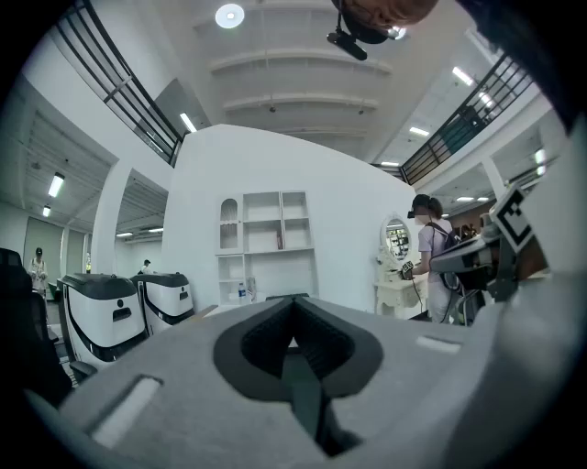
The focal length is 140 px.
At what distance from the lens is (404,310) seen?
1.109 m

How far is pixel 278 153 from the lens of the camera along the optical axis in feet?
6.296

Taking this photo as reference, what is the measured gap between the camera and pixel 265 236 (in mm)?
1606

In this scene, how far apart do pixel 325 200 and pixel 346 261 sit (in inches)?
33.02

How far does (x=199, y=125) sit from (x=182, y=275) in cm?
423.3

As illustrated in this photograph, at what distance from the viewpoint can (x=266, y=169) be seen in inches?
72.47

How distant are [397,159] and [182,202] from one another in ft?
21.866

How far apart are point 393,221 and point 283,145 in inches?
80.35

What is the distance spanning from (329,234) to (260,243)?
2.802ft

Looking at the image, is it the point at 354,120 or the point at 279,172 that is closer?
the point at 279,172

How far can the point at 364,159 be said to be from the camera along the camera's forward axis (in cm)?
484.0

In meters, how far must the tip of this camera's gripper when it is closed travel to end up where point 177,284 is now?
1.681

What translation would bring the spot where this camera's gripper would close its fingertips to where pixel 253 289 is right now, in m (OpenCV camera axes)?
(-0.445, 0.553, 1.264)

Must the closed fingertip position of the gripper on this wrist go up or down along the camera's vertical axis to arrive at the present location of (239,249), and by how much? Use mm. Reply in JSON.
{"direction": "down", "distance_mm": 119}

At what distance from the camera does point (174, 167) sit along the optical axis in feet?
6.006

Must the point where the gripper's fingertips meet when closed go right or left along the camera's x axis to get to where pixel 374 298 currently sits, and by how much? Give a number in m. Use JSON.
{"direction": "right", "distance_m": 1.024}

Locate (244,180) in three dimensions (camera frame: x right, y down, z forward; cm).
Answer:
(-69.5, -70.7, 178.2)

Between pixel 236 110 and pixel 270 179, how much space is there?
395.3 cm

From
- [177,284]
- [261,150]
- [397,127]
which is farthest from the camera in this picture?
[397,127]

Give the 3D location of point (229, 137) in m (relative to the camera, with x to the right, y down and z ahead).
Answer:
(-1.116, -1.619, 1.977)

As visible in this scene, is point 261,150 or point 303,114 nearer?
point 261,150

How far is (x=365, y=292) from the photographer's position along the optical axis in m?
1.562

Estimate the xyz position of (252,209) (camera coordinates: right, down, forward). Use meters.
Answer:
(-0.521, -0.282, 1.657)

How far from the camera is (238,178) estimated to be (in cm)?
178.8

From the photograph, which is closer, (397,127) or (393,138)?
(397,127)

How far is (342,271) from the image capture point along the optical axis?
5.256ft

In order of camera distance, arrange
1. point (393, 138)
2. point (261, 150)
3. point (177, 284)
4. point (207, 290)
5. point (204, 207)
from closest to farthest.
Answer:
point (177, 284) → point (207, 290) → point (204, 207) → point (261, 150) → point (393, 138)
